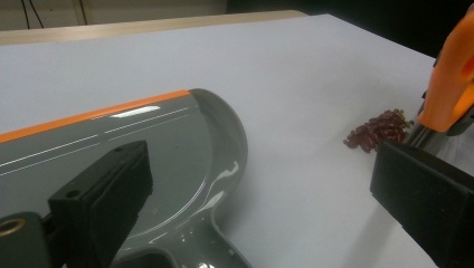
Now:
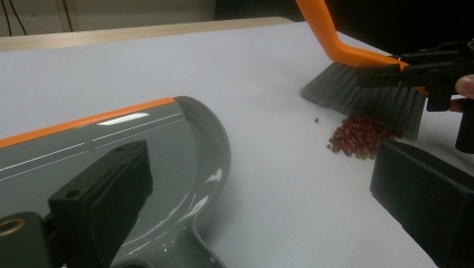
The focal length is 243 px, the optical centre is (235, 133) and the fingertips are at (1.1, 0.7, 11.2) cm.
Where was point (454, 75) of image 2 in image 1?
out of view
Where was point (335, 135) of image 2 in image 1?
[353, 131]
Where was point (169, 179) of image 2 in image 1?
[184, 171]
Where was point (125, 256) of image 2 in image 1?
[145, 245]
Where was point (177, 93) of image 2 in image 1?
[192, 85]
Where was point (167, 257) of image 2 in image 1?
[185, 247]
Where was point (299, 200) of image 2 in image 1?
[315, 195]
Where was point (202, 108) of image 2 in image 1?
[218, 101]
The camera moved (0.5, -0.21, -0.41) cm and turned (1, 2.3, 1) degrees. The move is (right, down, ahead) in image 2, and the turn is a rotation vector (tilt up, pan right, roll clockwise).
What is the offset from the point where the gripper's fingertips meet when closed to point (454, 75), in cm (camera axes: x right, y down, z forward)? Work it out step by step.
Same point in image 1: out of view, so can't triangulate
Depth ≈ 21.0 cm
Right of the camera ≈ 19.1 cm
Down from the camera ≈ -5.1 cm
Offset = (right, down, depth) - fingertips = (19.1, -5.1, 21.0) - (1.1, 0.7, 11.2) = (18.0, -5.8, 9.8) cm
Between the fingers? no
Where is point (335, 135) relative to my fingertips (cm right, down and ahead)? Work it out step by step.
Same point in image 1: (353, 131)
Lens distortion: small
Without the rotation = (353, 131) rotated by (-1, -2.3, -1) degrees = (341, 133)
Parallax in x = 341 - 335 = 6 px, too small to triangulate
Depth ≈ 26.0 cm
Right of the camera = (x - centre x) × depth / focal length = (335 - 235) × 26.0 / 243 = 10.7 cm
Down from the camera = (y - centre y) × depth / focal length = (135 - 133) × 26.0 / 243 = 0.2 cm
Offset = (right, down, depth) - fingertips = (10.7, 0.2, 26.0) - (1.1, 0.7, 11.2) = (9.6, -0.5, 14.8) cm
Between the fingers? no
